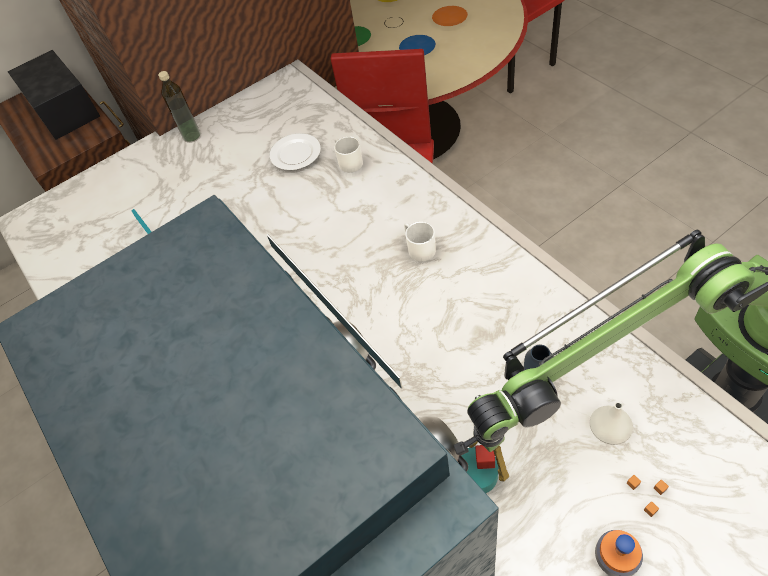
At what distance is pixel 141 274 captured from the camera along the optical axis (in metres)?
1.297

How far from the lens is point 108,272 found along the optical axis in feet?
4.302

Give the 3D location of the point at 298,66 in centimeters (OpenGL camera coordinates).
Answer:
(-37.0, 95.9, -283.9)

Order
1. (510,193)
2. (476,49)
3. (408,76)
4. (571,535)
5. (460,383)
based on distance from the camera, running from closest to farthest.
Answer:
1. (571,535)
2. (460,383)
3. (408,76)
4. (476,49)
5. (510,193)

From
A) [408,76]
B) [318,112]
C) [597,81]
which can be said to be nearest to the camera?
[318,112]

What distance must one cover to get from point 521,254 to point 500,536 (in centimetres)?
88.5

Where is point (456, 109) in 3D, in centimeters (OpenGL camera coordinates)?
(44.0, 108.4, -398.2)

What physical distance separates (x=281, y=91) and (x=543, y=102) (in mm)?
1835

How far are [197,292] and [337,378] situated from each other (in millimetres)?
345

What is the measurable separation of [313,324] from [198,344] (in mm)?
211

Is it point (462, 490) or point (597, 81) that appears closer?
point (462, 490)

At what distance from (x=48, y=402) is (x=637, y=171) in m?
3.171

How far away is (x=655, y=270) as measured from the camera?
3137mm

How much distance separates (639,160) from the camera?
355.8 centimetres

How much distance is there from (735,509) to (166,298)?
1.406 m

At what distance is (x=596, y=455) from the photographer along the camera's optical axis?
67.03 inches

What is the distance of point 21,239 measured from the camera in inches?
95.64

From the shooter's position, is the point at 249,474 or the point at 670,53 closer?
the point at 249,474

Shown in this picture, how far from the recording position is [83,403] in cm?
114.1

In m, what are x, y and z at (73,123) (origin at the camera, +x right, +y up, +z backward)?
(-1.379, 0.731, -2.913)

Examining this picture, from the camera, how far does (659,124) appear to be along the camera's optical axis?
3.697 metres

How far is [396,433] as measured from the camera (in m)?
1.038
